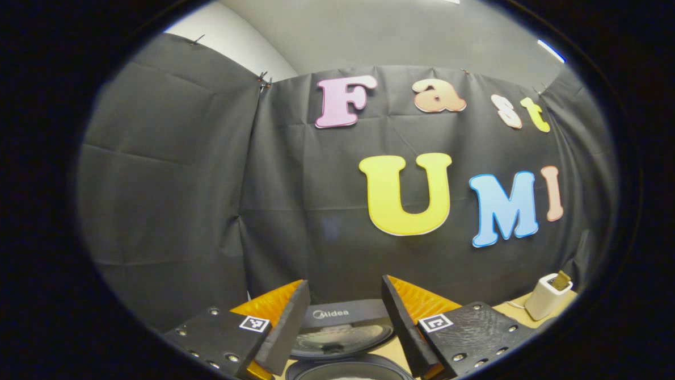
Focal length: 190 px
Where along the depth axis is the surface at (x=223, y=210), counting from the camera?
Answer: Its depth is about 0.681 metres.
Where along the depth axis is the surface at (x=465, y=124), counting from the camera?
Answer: Its depth is about 0.631 metres.
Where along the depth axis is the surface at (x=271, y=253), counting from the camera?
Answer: Its depth is about 0.701 metres.
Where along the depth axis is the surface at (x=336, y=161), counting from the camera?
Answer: Its depth is about 0.746 metres.
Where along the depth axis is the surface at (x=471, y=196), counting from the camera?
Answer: Its depth is about 0.568 metres.
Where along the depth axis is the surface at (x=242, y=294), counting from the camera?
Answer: Its depth is about 0.622 metres.
